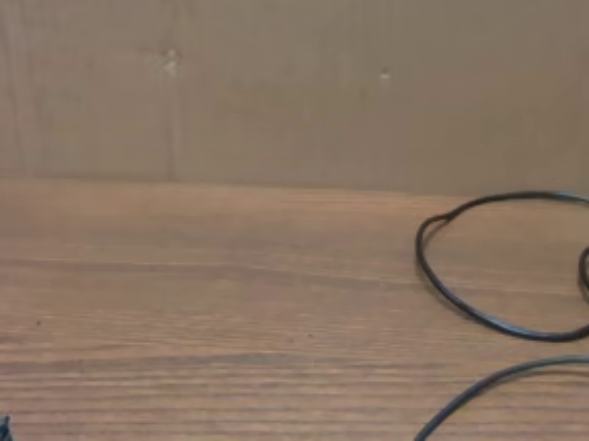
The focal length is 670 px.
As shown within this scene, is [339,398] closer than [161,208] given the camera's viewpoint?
Yes

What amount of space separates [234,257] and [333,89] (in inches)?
7.22

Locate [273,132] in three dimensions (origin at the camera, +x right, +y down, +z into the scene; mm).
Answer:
(-18, -81, 617)

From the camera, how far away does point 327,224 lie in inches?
22.38

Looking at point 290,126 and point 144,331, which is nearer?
point 144,331

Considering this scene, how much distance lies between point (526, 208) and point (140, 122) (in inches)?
14.39

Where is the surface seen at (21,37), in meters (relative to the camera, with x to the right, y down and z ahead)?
(-0.241, -0.162, 0.606)

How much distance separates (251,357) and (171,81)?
0.992 feet

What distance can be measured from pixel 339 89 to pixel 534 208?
0.21m

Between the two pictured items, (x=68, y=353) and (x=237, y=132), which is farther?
(x=237, y=132)

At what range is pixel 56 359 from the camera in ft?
1.33

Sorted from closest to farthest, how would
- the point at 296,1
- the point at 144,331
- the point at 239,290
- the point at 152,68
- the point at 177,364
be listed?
the point at 177,364 < the point at 144,331 < the point at 239,290 < the point at 296,1 < the point at 152,68

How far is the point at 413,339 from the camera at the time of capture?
0.42 m

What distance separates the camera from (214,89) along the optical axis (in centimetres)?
60.6

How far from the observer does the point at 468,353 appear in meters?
0.41

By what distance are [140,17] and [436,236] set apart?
31.7 centimetres

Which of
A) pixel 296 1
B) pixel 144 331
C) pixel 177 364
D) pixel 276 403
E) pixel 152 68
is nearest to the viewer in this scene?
pixel 276 403

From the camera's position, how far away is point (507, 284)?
48.1cm

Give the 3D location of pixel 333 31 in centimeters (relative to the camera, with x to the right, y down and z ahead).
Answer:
(3.4, -16.3, 57.2)

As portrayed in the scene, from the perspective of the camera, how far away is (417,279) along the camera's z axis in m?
0.49

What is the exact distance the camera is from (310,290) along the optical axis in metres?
0.48

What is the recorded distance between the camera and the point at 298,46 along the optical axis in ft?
1.91

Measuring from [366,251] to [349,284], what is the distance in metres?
0.05
